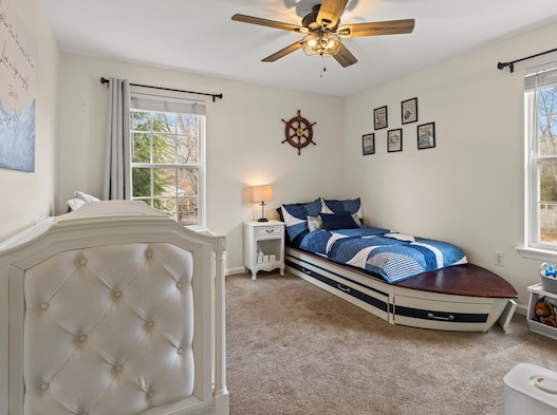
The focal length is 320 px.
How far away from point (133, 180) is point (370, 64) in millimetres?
2997

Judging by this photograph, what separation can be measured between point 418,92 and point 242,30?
2.22 metres

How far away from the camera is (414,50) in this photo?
3095 mm

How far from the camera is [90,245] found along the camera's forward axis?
108 centimetres

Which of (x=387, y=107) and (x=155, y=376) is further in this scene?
(x=387, y=107)

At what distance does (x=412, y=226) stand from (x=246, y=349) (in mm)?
2582

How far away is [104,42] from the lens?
3.03 meters

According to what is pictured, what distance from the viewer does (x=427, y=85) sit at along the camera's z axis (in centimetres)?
359

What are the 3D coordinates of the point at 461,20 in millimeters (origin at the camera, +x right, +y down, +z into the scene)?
(1513, -1547, 2524)

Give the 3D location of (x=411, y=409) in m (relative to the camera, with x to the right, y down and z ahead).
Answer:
(0.69, 1.04, 1.66)

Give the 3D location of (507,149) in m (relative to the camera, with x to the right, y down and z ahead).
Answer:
(2.15, -0.55, 2.88)

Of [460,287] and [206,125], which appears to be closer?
[460,287]

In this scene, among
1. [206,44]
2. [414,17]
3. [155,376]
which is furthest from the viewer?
[206,44]

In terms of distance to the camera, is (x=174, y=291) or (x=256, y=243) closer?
(x=174, y=291)

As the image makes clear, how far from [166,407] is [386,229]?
3.53 metres

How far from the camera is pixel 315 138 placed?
4761 millimetres

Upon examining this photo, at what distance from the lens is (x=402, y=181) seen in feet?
13.2

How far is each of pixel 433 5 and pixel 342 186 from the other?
2.96 metres

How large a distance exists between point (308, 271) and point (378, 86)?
2679mm

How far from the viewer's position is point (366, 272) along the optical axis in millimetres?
2926

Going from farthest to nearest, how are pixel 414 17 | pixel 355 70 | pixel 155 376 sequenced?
pixel 355 70 → pixel 414 17 → pixel 155 376

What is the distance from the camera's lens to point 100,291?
1.09 metres

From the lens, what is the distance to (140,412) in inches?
46.8
